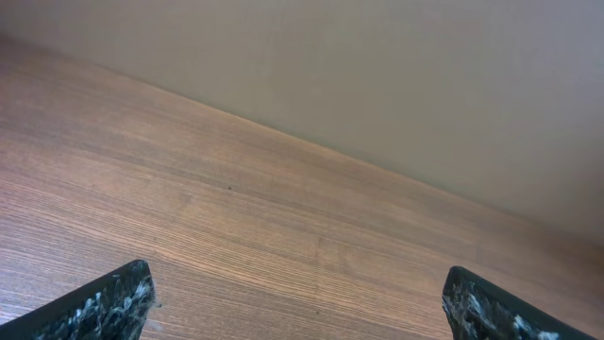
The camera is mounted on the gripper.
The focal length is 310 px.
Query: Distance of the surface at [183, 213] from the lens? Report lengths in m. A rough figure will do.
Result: 0.34 metres, roughly.
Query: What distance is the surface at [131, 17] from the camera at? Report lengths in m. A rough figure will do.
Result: Maybe 0.53 metres.
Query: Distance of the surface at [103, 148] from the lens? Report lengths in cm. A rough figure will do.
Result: Roughly 38 centimetres from the viewpoint.
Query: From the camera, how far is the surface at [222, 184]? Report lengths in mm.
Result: 407 millimetres from the camera.
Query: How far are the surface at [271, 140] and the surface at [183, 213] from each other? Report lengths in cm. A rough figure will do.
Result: approx 26 centimetres
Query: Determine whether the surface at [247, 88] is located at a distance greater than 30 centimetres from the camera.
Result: yes
